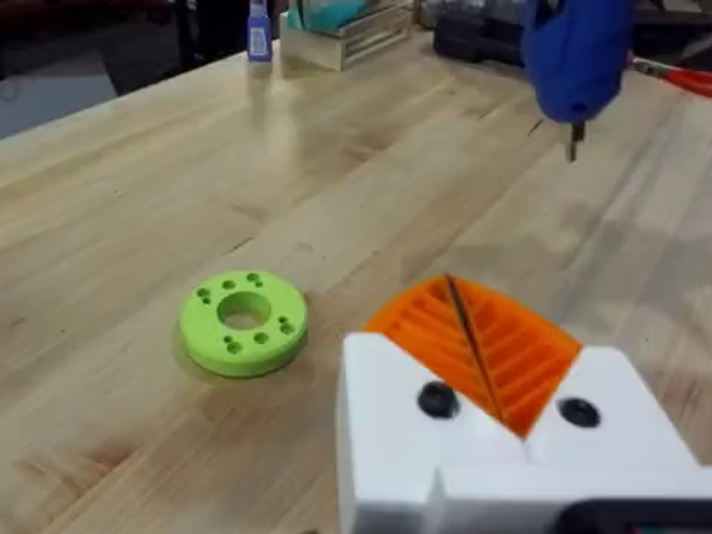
1. Which is the closer of the two, the spot at (297, 410) or the spot at (344, 273)?
the spot at (297, 410)
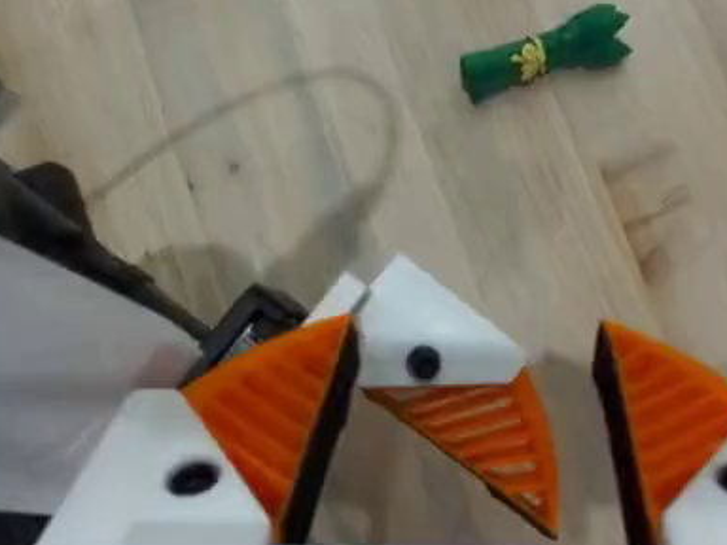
2. Which is the closer of the two, the orange wedge at (483, 449) or the spot at (491, 70)?
the orange wedge at (483, 449)
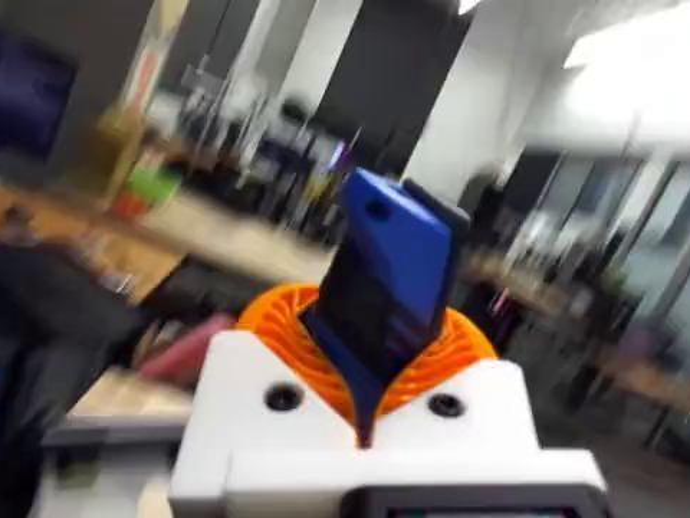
3. Which is the closer of the two, the spot at (551, 343) or the spot at (108, 133)?
the spot at (108, 133)
